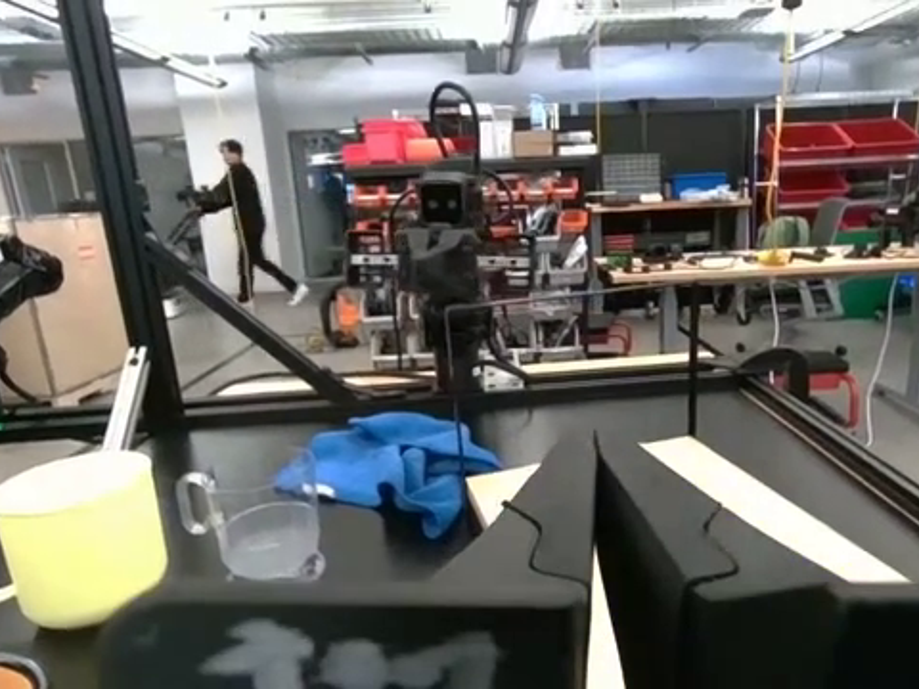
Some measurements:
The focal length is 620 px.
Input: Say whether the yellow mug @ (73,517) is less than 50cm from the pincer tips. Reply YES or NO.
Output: YES
